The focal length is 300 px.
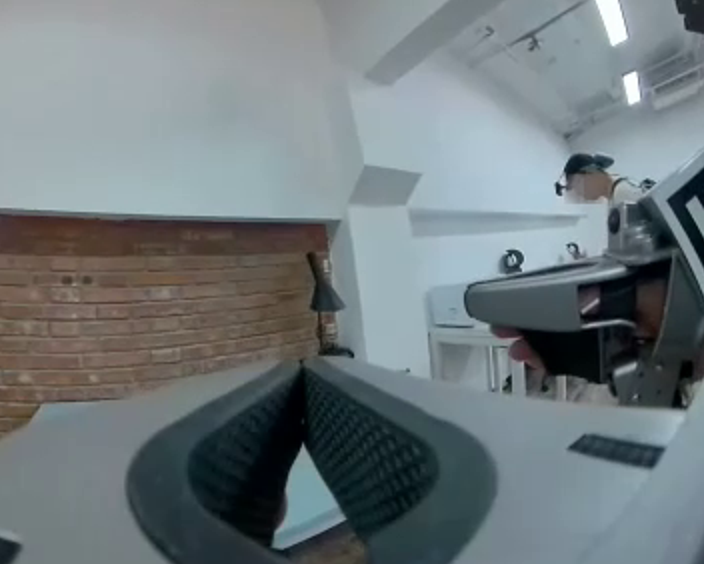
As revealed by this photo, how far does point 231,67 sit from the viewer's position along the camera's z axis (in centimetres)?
106.9

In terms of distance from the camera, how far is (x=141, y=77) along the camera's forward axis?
820mm

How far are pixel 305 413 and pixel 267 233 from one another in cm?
128.5

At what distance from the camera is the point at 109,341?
90.2cm

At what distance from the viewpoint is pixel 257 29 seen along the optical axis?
1157 mm

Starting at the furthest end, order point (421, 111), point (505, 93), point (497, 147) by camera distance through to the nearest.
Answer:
point (505, 93) → point (497, 147) → point (421, 111)

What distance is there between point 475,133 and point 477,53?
975mm

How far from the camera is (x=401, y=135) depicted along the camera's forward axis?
1.416m

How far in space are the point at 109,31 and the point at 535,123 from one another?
5.075 metres

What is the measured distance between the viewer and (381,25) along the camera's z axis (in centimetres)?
115.8

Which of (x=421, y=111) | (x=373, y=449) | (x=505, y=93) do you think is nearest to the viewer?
(x=373, y=449)

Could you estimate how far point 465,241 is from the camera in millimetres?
2440

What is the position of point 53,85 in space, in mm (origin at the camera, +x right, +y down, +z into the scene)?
(-1080, -656, 607)

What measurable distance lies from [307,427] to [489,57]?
368.3cm

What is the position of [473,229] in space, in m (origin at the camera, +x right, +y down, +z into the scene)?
(1.045, -0.420, 2.538)

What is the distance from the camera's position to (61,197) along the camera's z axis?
685 mm

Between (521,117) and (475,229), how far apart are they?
223.5 centimetres

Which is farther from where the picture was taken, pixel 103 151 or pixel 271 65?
pixel 271 65

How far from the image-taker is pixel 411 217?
1833 mm

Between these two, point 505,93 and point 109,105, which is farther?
point 505,93

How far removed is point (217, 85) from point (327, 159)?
631mm

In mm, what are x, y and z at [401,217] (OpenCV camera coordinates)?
(266, -337, 1588)

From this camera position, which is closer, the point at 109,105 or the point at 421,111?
the point at 109,105
